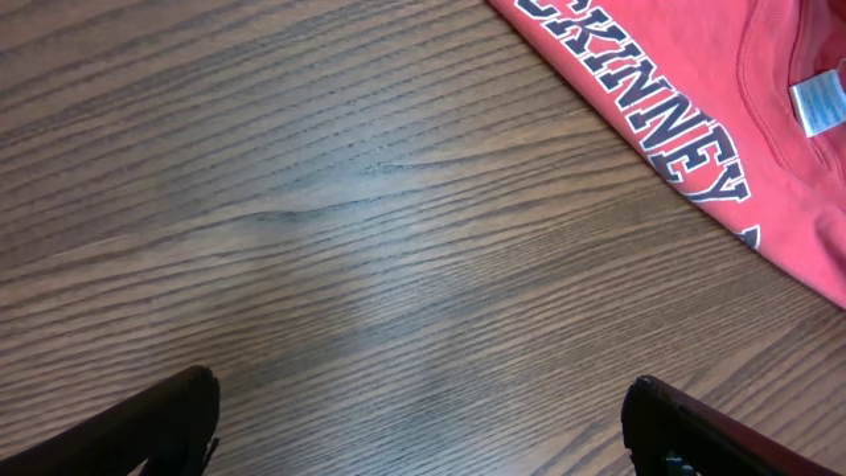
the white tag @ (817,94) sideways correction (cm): 24.1 right
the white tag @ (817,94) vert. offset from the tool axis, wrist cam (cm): 3.7 up
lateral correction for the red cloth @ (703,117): right
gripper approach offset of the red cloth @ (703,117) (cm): 18.2
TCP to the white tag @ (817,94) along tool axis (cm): 20.3
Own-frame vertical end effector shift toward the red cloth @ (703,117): up
